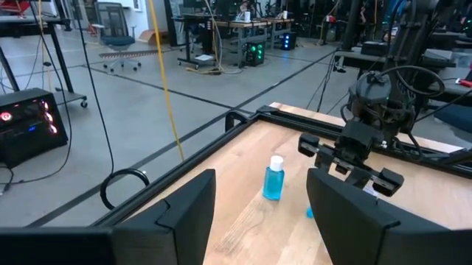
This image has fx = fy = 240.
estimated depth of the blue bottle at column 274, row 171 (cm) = 44
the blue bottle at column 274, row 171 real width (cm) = 3
